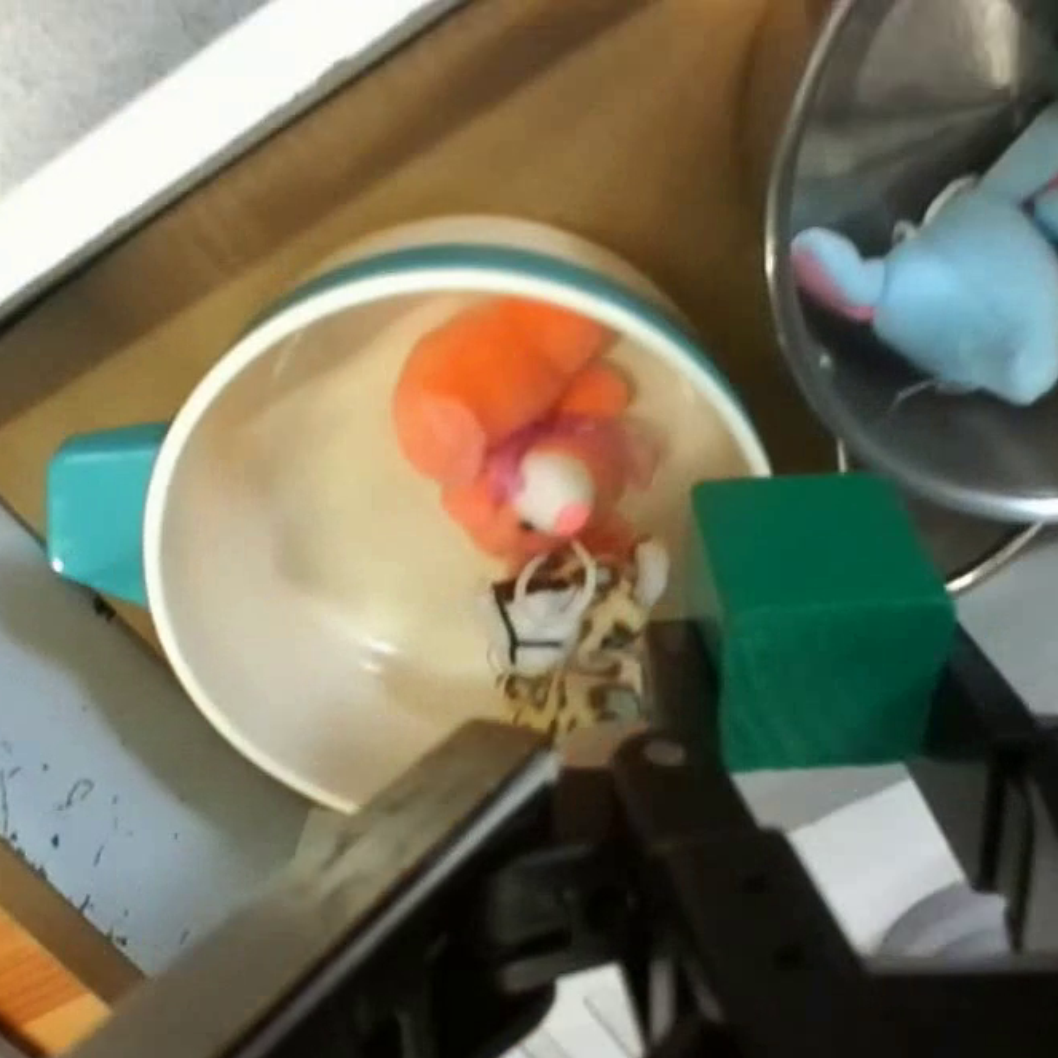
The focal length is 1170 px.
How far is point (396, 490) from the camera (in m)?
0.28
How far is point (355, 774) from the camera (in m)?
0.25
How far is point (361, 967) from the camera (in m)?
0.10
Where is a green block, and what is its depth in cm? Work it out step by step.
Position in the image: (827, 623)
Edge pixels: (719, 633), (957, 604)
Span in pixels = sqrt((957 - 719)**2 + (633 - 604)**2) = 240 px
Real span ~ 3.0 cm
Depth = focal length * real span / span in pixels = 1170 * 3.0 / 240 = 14.6 cm
